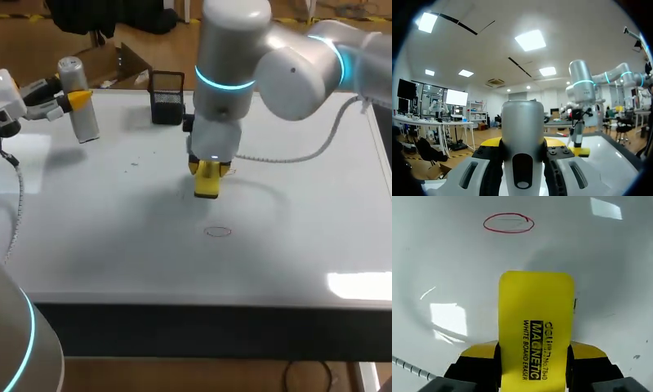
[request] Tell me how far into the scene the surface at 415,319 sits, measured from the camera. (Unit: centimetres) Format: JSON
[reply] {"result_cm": 16.1}
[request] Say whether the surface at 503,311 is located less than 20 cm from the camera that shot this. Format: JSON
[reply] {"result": true}
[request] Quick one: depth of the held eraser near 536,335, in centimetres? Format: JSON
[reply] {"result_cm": 9.0}
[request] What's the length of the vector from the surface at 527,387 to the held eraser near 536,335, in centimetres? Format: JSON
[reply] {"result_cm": 3.9}
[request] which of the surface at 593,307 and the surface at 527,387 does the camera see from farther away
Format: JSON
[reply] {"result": "surface at 593,307"}
